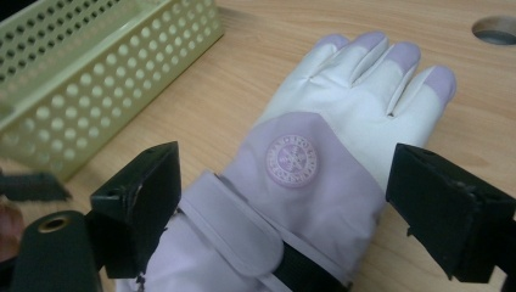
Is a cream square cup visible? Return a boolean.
false
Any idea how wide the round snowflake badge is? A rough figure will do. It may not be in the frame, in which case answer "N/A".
27 millimetres
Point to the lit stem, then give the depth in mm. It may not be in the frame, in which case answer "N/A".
N/A
